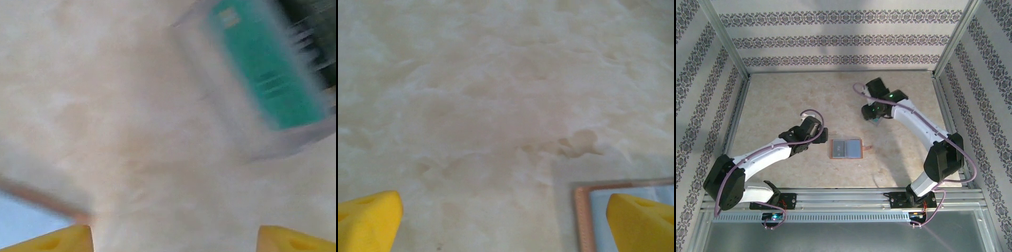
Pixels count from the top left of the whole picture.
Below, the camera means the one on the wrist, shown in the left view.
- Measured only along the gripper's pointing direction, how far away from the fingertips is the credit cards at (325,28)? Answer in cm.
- 13.0 centimetres
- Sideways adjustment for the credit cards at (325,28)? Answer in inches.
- 3.2 inches right
